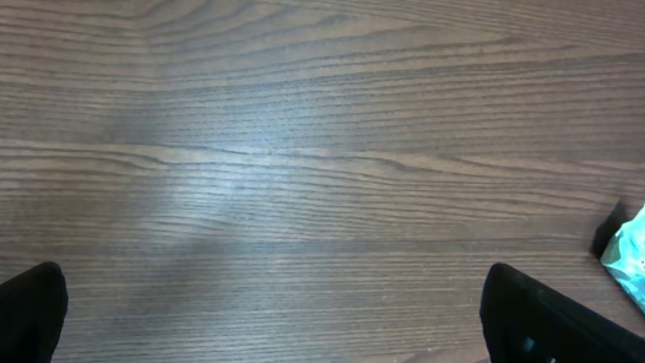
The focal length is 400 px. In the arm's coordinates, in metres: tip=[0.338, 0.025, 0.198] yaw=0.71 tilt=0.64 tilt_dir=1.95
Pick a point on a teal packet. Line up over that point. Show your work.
Teal packet: at (629, 259)
Spot straight below the gripper: (199, 230)
Offset right in the picture ≈ 0.388 m
Offset up in the picture ≈ -0.029 m
Picture right, in the arm's axes = (cos(yaw), sin(yaw)) = (cos(0.71), sin(0.71)) = (0.758, 0.652)
Picture up, in the arm's axes = (-sin(yaw), cos(yaw)) = (-0.652, 0.758)
Move = offset right × picture right + offset up × picture up = 0.388 × (0.758, 0.652) + (-0.029) × (-0.652, 0.758) = (0.313, 0.231) m
Target = tip + move = (0.338, 0.025) + (0.313, 0.231) = (0.651, 0.256) m
Length of the move = √(0.313² + 0.231²) = 0.389 m
Lined up before the move (within 0.02 m)? 0.389 ≥ 0.02, so no
